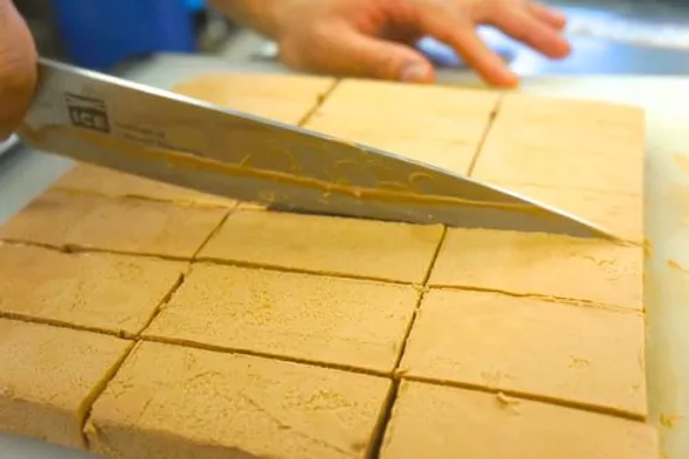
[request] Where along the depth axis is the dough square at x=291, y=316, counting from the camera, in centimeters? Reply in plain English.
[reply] The dough square at x=291, y=316 sits 38.2 cm from the camera.
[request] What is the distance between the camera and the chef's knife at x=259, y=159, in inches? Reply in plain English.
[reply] The chef's knife at x=259, y=159 appears at a camera distance of 16.7 in.
